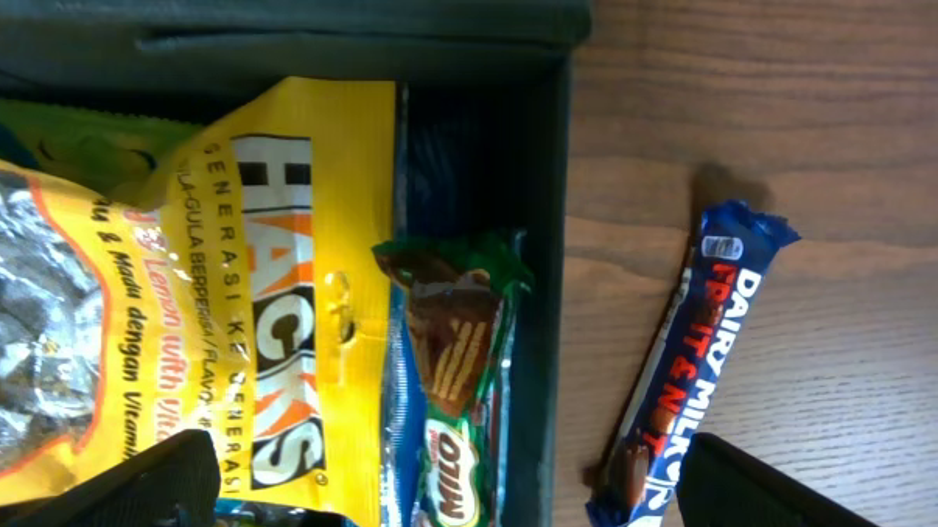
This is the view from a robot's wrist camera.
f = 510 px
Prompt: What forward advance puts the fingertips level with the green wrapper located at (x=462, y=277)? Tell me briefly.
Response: 3cm or so.

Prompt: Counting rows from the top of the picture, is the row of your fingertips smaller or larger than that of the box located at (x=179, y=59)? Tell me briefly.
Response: The row number is larger for the fingertips.

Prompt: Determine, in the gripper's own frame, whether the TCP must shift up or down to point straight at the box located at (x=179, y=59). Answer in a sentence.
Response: In the gripper's own frame, the vertical direction toward the box located at (x=179, y=59) is up.

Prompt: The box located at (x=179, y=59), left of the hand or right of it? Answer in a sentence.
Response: I'm going with left.

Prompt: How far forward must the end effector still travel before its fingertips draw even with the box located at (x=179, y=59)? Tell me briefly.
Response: Something like 4cm.

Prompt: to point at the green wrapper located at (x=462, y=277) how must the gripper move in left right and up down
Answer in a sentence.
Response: The move is 1cm to the right and 2cm up.

